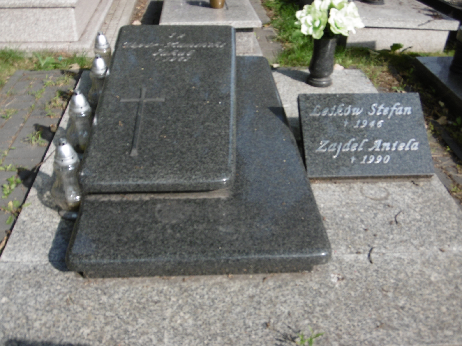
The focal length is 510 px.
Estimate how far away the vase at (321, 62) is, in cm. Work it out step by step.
Edges: (324, 37), (318, 87)
Physical size ≈ 29.6 cm
Size in the image = √((324 − 318)² + (87 − 37)²) = 50 px
Distance = focal length × physical size / size in the image = 510 × 29.6 / 50 = 301.9 cm
